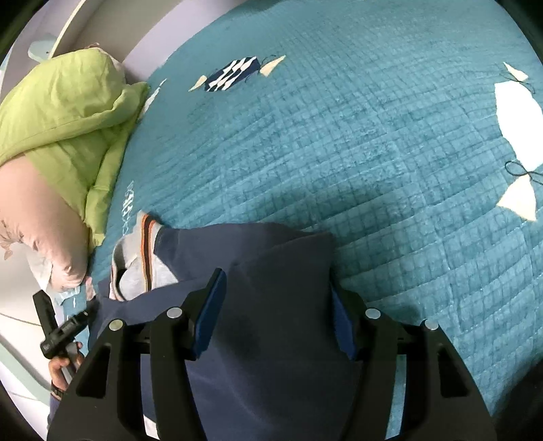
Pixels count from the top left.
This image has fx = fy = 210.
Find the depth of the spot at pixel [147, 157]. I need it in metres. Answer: 0.293 metres
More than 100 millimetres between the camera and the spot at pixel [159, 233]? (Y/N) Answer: Y
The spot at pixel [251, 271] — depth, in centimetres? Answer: 12.7 centimetres
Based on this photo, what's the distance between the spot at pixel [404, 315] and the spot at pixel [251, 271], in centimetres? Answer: 9.9 centimetres
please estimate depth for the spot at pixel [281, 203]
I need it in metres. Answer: 0.147 metres
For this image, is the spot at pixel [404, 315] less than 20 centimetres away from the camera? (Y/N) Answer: Y
